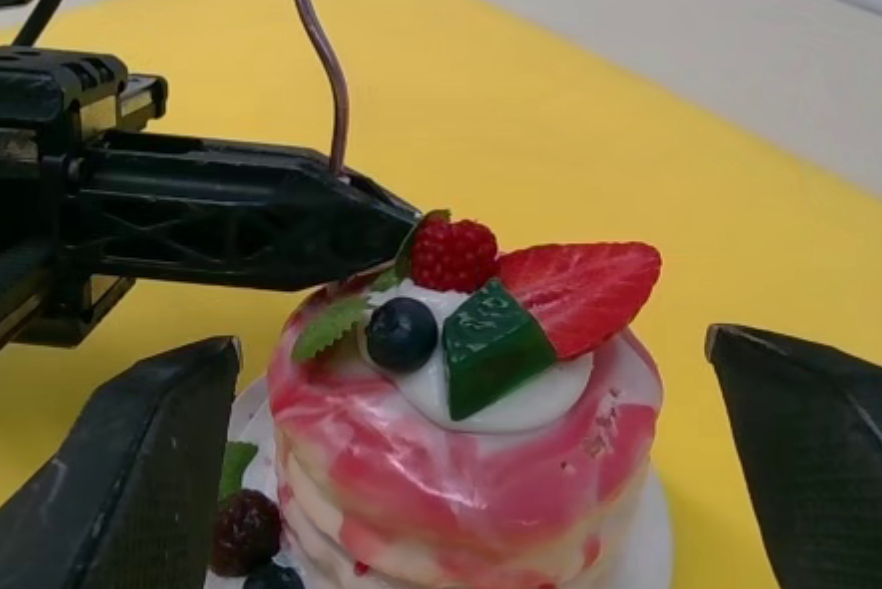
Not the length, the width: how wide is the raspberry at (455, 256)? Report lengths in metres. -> 0.018 m.
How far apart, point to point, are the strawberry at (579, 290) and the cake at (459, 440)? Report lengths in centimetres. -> 3.8 cm.
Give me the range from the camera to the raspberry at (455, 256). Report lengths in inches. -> 6.2 in.
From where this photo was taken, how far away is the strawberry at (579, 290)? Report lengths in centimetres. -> 15.4 cm.
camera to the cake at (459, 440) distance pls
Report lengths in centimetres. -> 14.4 cm.
